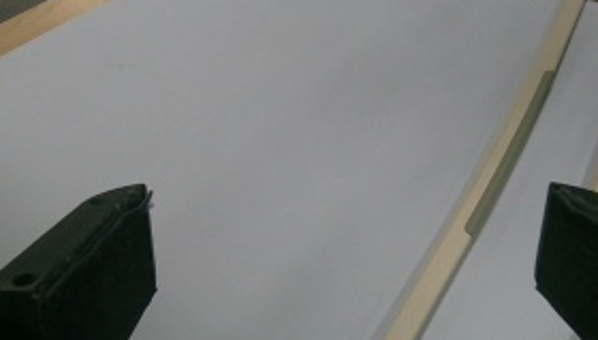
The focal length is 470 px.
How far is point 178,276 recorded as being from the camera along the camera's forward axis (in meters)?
0.239

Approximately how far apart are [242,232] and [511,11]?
0.929ft

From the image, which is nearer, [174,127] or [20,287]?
[20,287]

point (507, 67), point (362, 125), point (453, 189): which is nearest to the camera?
point (453, 189)

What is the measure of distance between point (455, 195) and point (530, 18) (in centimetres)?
19.3

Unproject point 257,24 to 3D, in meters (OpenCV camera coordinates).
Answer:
(-0.035, -0.120, 0.387)

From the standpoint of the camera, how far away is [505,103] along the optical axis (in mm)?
305

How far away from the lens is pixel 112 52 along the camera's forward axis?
0.374 meters

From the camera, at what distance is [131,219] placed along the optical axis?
83mm

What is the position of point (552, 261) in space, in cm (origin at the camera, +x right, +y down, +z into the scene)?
(4.9, 1.8, 8.9)

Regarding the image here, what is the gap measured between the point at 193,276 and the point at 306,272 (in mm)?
59

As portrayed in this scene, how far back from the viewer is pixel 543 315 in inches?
8.37

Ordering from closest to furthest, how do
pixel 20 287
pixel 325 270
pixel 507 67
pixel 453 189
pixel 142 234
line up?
pixel 20 287
pixel 142 234
pixel 325 270
pixel 453 189
pixel 507 67

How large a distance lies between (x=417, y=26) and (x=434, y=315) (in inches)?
9.42

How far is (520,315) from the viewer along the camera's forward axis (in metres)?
0.213

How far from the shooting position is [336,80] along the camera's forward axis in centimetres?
33.3

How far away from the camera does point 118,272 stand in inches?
3.10

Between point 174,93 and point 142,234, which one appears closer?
point 142,234

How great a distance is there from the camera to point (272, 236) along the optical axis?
25.1cm

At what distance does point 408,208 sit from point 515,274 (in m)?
0.063

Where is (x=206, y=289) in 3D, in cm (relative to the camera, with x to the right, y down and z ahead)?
(-4.7, 6.1, 23.3)

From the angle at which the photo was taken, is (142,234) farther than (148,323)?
No

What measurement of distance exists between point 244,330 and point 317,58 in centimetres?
21.2
